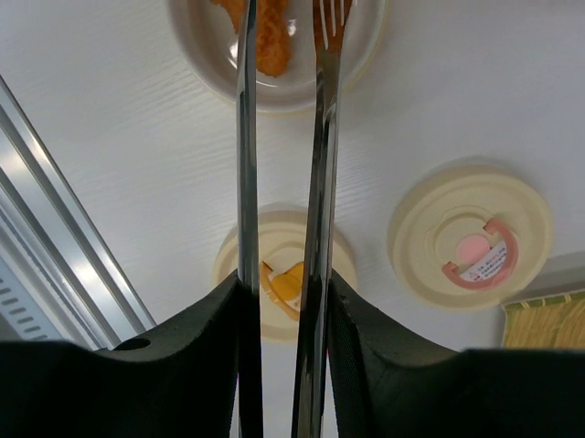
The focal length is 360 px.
The gripper backs away from the pink lid at x=471, y=237 by moving to the left.
From the pink lid at x=471, y=237, the spot where the orange lid at x=283, y=239 is lies, in the camera's frame, 0.136 m left, 0.002 m down and 0.012 m forward.
